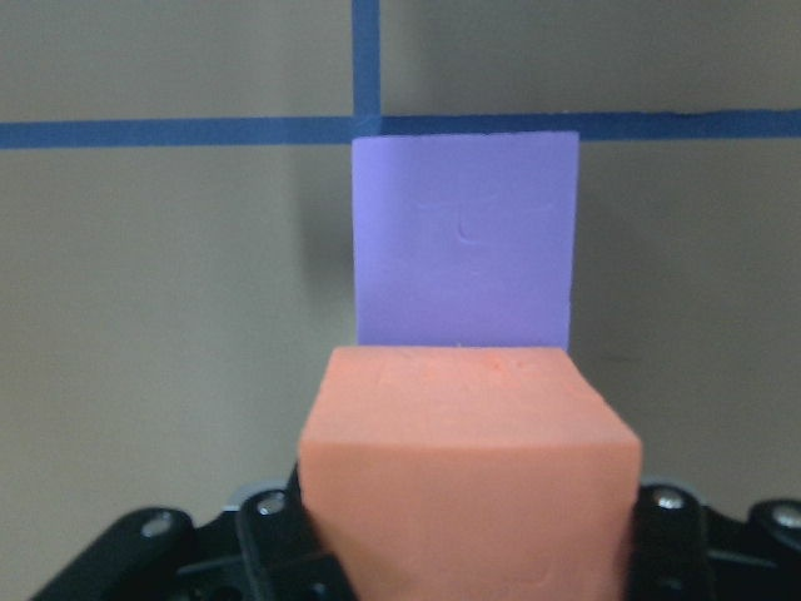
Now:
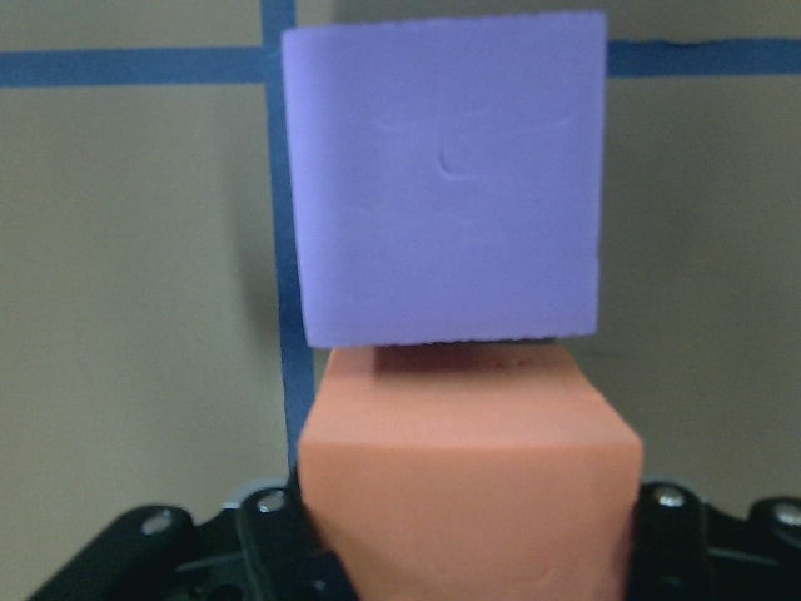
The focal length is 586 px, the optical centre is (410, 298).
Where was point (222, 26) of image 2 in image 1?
[322, 100]
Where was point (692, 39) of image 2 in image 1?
[694, 111]
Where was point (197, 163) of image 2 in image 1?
[298, 204]
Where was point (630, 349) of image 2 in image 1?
[642, 357]
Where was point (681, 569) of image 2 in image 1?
on the gripper
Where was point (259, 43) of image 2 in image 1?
[351, 114]
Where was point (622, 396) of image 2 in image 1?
[635, 395]
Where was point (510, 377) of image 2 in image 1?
moved
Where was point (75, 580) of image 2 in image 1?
on the gripper
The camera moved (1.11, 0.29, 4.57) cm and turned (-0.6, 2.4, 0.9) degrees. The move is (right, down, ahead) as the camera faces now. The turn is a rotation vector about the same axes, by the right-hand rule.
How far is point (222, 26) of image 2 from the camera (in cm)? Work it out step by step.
In image 1: (322, 100)
Lens distortion: small
Without the rotation = (322, 100) rotated by (0.6, -2.4, -0.9) degrees = (293, 93)
Shift in x = 293 - 222 = 71 px
Pixels from centre = 293 - 410 = -117 px
Depth = (focal length * move right - pixels from centre * move ahead) / shift = (586 * 1.11 - (-117) * 4.57) / 71 = (650.46 - (-534.69)) / 71 = 1185.15 / 71 = 16.7 cm
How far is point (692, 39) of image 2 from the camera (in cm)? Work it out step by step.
In image 1: (694, 111)
Lens distortion: small
Without the rotation = (694, 111) rotated by (0.6, -2.4, -0.9) degrees = (662, 104)
Shift in y = 104 - 39 = 65 px
Pixels from centre = 104 - 298 = -194 px
Depth = (focal length * move down - pixels from centre * move ahead) / shift = (586 * 0.29 - (-194) * 4.57) / 65 = (169.94 - (-886.58)) / 65 = 1056.52 / 65 = 16.3 cm
